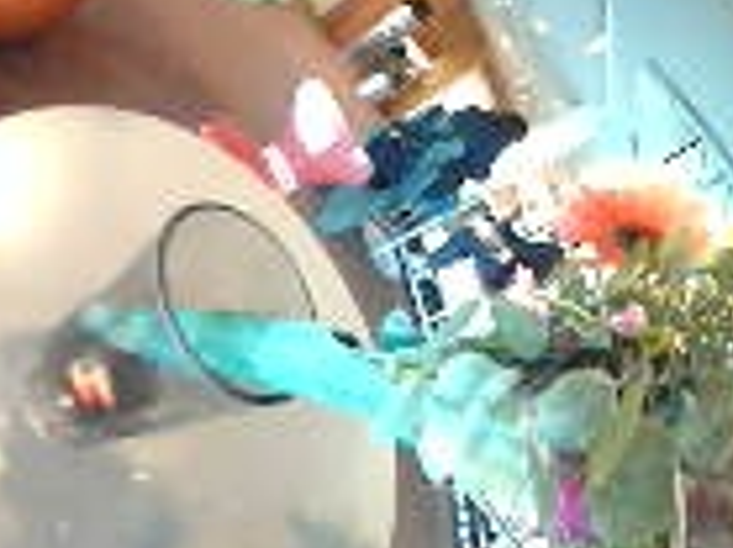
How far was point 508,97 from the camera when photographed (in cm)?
617.5

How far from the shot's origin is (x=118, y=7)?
183.2 cm

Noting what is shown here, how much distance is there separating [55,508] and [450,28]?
740.6 centimetres

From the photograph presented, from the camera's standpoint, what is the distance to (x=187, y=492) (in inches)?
14.13

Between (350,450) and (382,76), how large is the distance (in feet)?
20.580

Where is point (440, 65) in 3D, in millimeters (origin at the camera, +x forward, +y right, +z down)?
(6280, 1374, -3324)

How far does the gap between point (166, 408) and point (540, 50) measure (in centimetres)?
636.6

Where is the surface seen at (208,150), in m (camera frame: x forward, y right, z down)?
(0.670, -0.276, -0.235)

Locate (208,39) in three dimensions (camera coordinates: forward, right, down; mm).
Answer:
(2654, -1086, -1869)

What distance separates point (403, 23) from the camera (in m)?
6.117

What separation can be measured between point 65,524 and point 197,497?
0.156m

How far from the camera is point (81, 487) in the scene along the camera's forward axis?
0.849 feet

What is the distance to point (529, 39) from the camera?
517.9 cm

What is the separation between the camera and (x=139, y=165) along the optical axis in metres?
0.499

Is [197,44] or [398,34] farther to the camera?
[398,34]

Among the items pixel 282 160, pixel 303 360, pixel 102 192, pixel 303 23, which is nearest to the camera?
pixel 303 360

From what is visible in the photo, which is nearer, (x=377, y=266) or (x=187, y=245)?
(x=187, y=245)

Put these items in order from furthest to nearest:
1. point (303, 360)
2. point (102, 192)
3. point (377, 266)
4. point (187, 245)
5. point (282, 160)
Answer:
point (377, 266), point (282, 160), point (102, 192), point (187, 245), point (303, 360)

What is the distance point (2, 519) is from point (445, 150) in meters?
2.592

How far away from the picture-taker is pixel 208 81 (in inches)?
91.39

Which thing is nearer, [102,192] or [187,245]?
[187,245]

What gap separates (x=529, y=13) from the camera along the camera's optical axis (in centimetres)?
487.4

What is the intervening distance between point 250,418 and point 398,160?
91.18 inches
